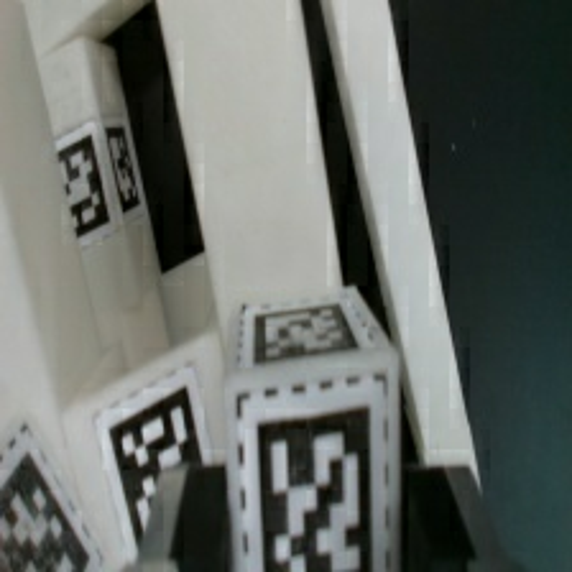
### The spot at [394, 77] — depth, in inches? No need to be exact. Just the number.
6

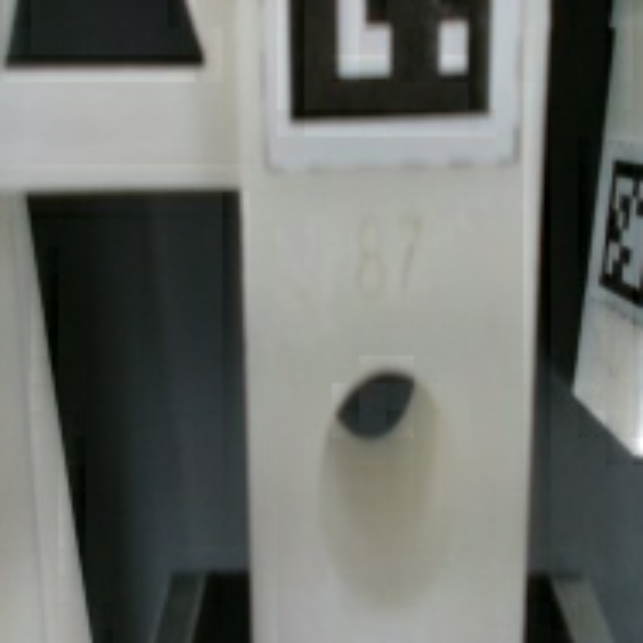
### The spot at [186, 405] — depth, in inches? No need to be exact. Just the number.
7

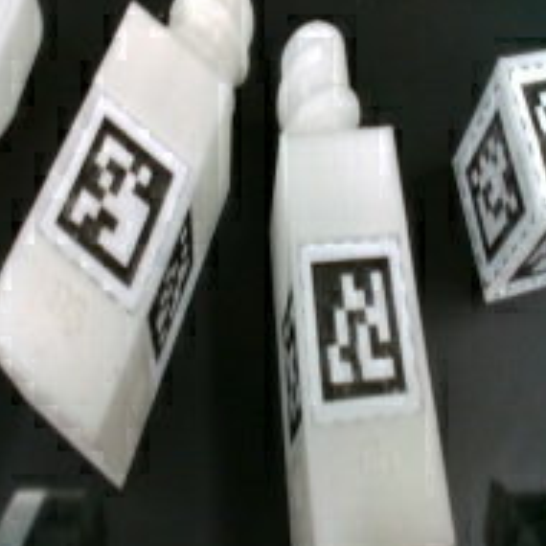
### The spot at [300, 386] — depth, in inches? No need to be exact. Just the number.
4

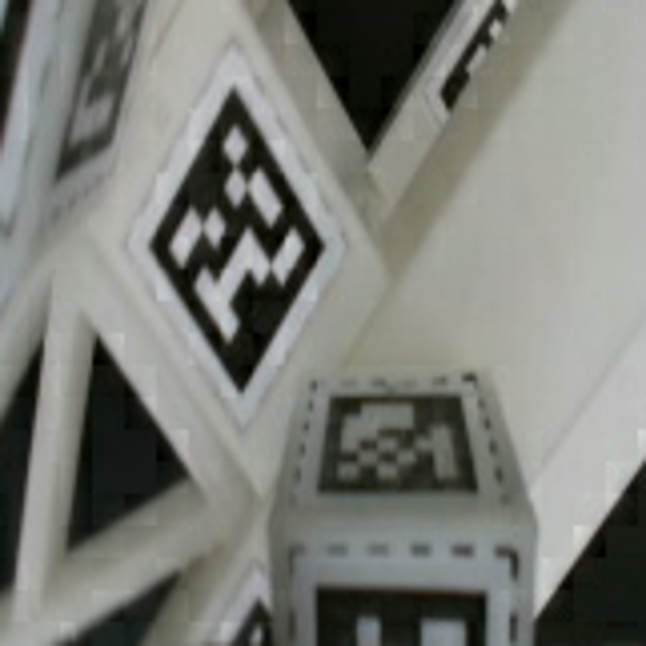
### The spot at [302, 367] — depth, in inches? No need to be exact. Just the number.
4

